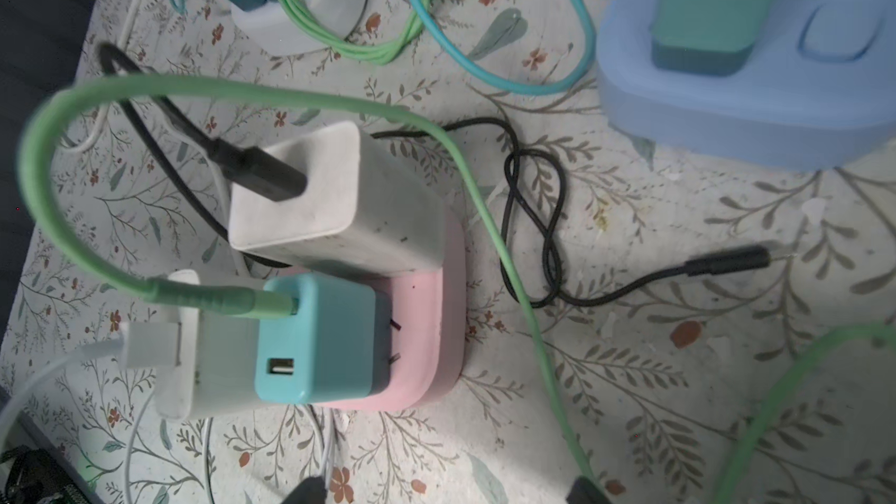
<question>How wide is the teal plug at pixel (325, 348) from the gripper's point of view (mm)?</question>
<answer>48</answer>
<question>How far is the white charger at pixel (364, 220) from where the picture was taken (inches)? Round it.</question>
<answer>4</answer>
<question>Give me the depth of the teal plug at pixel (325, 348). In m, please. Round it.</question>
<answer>0.12</answer>
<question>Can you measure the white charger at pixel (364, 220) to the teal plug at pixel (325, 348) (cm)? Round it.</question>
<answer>4</answer>
